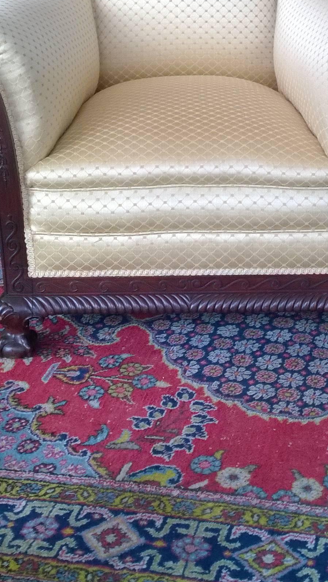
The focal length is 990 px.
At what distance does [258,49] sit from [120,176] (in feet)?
2.44

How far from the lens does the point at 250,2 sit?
8.05 ft

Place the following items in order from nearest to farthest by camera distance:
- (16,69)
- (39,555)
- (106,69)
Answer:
(39,555) < (16,69) < (106,69)

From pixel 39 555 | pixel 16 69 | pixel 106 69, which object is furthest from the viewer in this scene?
pixel 106 69

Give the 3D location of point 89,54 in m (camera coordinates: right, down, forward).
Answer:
(-0.18, -0.56, 2.30)

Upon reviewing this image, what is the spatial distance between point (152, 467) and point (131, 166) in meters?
0.58

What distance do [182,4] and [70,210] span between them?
78cm

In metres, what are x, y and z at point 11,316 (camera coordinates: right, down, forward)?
(-0.31, 0.05, 2.08)

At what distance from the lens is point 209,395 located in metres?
1.97

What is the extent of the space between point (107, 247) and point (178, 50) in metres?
0.74

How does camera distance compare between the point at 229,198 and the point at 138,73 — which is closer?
the point at 229,198

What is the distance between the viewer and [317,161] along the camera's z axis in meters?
1.94

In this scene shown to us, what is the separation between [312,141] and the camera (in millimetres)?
2029

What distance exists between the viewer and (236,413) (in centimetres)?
191

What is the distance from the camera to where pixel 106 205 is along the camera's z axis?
77.1 inches

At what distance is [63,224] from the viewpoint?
198 centimetres

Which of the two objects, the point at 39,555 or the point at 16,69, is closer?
the point at 39,555

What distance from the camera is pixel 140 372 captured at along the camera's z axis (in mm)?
2057

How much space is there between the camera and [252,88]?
2.33 metres

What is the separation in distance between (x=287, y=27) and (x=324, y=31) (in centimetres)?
29

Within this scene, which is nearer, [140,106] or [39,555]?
[39,555]

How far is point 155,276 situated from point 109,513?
1.77 ft

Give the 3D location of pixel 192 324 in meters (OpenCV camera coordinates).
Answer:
(0.06, 0.07, 2.25)
